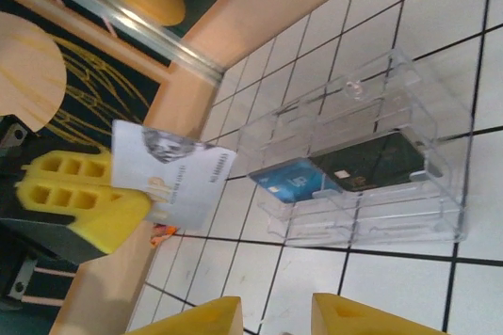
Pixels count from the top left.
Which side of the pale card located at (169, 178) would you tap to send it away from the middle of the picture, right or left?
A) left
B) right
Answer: B
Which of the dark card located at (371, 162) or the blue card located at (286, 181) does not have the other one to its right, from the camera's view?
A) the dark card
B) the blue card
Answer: A
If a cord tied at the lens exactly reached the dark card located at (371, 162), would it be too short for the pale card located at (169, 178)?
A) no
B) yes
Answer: A
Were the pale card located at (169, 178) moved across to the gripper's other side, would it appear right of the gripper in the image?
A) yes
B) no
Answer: A
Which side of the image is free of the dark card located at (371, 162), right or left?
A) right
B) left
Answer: B
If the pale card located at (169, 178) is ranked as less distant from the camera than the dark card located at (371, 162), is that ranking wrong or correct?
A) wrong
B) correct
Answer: B
